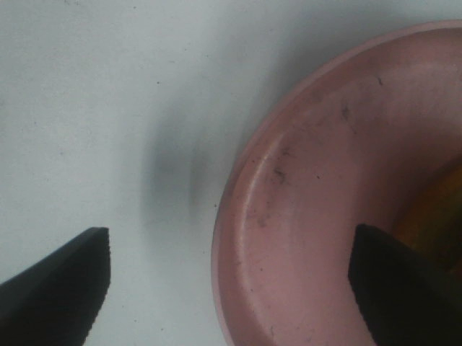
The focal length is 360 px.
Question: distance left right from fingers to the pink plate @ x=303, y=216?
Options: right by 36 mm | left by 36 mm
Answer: right by 36 mm

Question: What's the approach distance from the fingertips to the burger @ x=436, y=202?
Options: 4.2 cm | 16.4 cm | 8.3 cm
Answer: 4.2 cm

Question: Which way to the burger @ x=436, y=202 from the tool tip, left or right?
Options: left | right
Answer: right

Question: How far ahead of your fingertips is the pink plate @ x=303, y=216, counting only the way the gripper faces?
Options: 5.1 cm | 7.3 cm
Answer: 5.1 cm

